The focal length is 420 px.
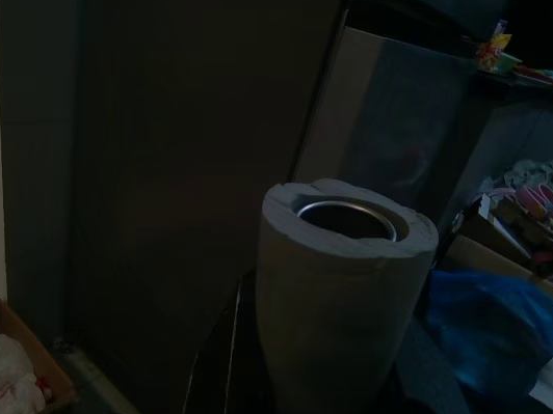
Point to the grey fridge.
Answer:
(176,152)

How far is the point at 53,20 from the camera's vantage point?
639mm

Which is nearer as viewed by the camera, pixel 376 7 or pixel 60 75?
pixel 376 7

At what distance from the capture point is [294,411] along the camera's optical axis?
67 mm

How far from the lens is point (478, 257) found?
1.25 meters

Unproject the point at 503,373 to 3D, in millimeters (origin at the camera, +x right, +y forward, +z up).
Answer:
(580, 1103, -424)

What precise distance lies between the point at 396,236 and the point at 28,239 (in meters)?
0.88

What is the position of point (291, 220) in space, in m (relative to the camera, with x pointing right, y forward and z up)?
(0.002, 0.064, -0.002)

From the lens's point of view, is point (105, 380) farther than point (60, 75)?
Yes

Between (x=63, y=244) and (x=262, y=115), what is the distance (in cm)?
58.9

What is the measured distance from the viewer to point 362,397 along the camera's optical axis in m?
0.07

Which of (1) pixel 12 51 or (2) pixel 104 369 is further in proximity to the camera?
(2) pixel 104 369

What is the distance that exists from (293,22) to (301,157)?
5.63 inches

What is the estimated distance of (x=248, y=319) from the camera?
0.231ft

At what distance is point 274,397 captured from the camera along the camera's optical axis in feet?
0.22

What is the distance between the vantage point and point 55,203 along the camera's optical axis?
801mm

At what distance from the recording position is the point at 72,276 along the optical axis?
2.904 ft

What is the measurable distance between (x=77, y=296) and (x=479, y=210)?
3.708 ft
